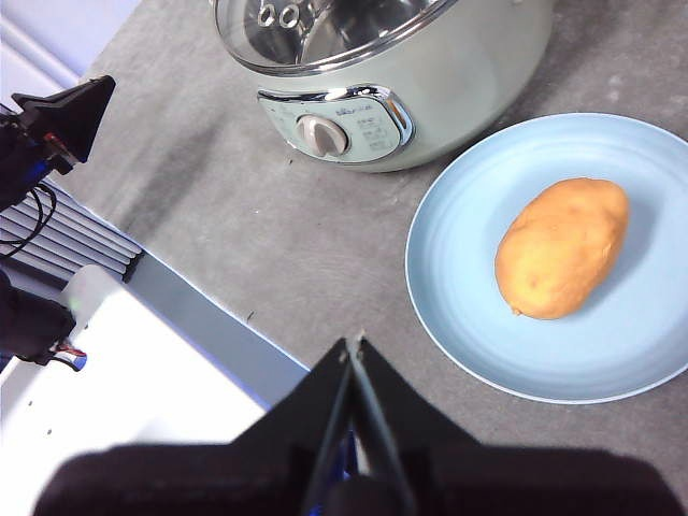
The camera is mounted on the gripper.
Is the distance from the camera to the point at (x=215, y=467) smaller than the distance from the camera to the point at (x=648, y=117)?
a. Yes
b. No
a
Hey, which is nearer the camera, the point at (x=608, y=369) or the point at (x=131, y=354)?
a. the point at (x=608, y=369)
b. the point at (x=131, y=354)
a
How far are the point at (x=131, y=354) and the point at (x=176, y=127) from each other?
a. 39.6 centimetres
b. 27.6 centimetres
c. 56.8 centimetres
b
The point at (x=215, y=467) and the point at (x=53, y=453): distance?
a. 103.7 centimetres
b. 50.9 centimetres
b
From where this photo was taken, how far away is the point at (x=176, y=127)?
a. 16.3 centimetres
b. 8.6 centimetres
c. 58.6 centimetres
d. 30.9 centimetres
c
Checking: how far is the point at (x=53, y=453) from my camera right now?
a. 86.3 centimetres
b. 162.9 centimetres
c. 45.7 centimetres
c
